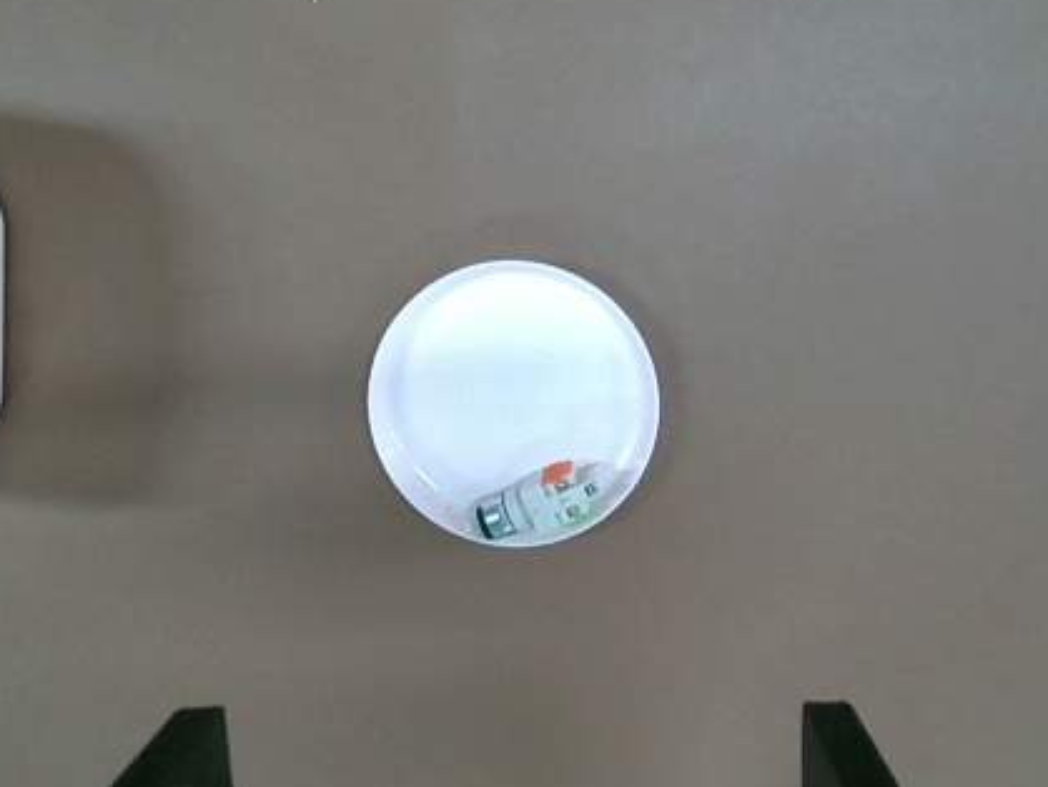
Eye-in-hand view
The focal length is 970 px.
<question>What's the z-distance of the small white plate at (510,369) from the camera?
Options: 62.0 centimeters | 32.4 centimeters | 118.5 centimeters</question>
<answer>62.0 centimeters</answer>
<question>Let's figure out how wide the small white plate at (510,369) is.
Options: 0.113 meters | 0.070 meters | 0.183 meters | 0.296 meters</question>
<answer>0.183 meters</answer>
